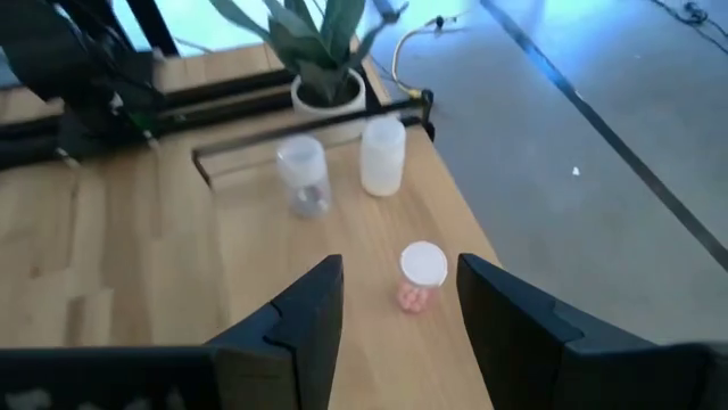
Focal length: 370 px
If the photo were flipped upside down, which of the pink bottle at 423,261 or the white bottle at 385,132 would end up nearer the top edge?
the pink bottle
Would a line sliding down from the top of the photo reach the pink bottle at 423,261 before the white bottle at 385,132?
no
